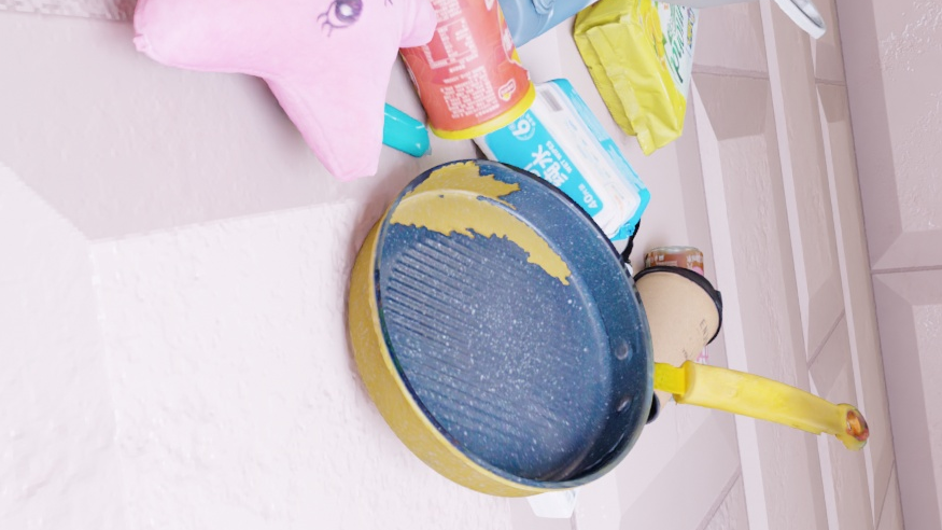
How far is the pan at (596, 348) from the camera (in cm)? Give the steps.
Edge pixels: (412, 181), (858, 450)
Real span ~ 31.4 cm
Span in pixels = sqrt((858 - 412)**2 + (450 - 181)**2) = 521 px
Focal length ~ 990 px
Depth = focal length * real span / span in pixels = 990 * 31.4 / 521 = 59.7 cm
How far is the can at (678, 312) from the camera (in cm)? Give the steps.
Edge pixels: (664, 245), (692, 360)
Real span ~ 11.6 cm
Span in pixels = sqrt((692 - 664)**2 + (360 - 245)**2) = 118 px
Depth = focal length * real span / span in pixels = 990 * 11.6 / 118 = 97.3 cm
